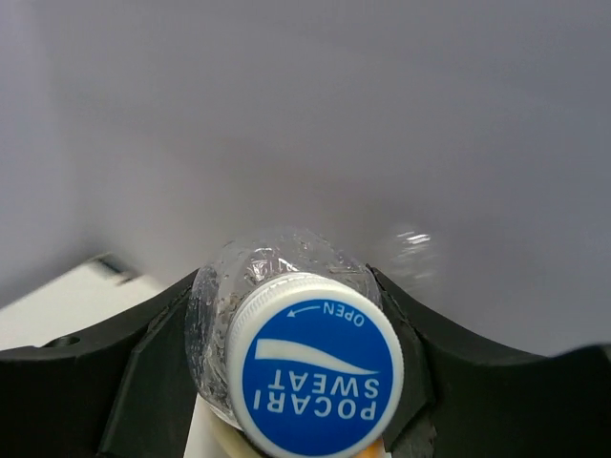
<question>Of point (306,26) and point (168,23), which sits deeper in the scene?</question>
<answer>Point (168,23)</answer>
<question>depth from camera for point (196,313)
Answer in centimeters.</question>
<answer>Approx. 12 centimetres</answer>
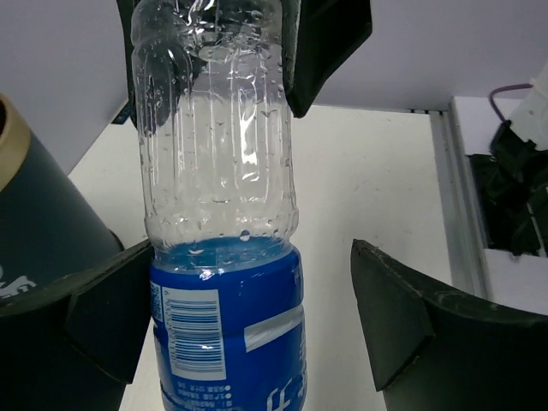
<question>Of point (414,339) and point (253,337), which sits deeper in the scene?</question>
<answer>Point (253,337)</answer>
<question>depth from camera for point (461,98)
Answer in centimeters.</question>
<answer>Approx. 72 centimetres</answer>
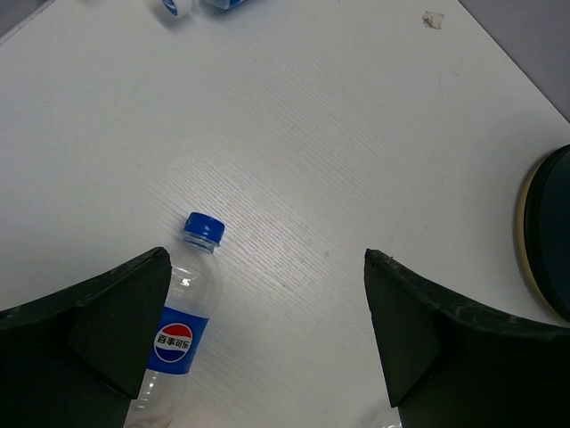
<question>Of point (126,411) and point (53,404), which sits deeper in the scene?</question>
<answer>Point (126,411)</answer>
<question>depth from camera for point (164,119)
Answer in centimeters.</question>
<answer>Approx. 30 centimetres</answer>
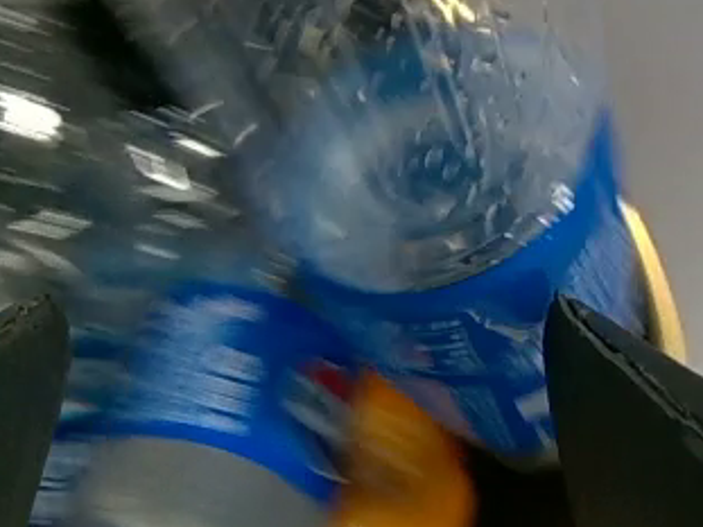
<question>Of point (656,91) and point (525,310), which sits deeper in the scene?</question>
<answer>Point (656,91)</answer>
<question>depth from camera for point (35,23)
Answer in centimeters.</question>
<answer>Approx. 20 centimetres</answer>
